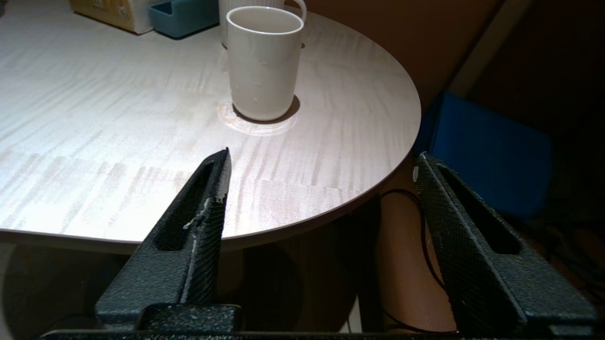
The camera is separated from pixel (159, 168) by 270 millimetres.
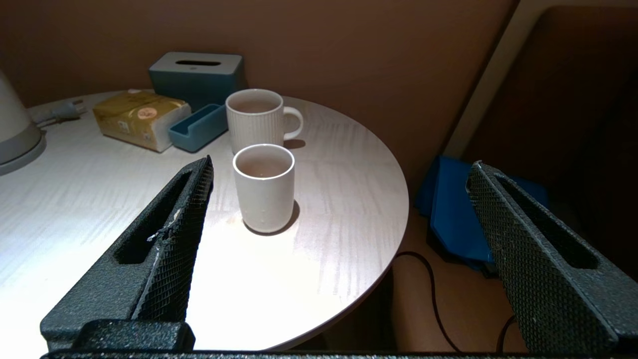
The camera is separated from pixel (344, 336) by 992 millimetres.
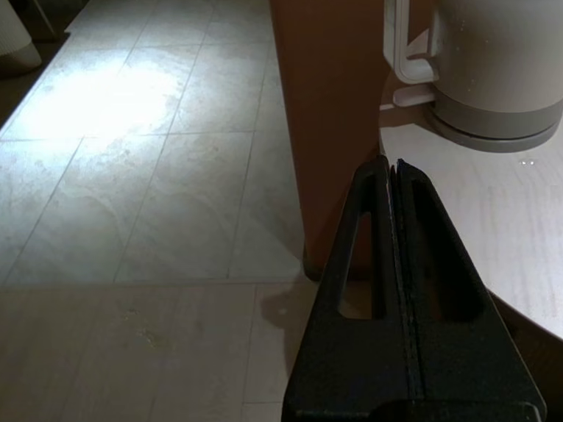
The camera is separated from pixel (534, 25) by 342 millimetres.
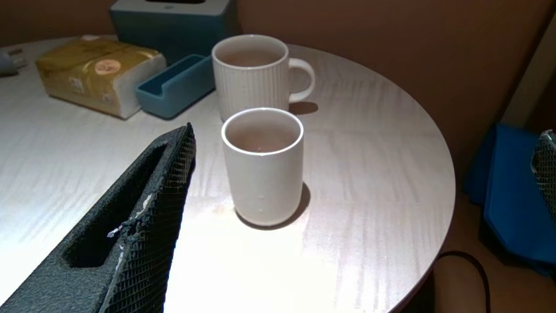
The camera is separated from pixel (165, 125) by 570 millimetres.
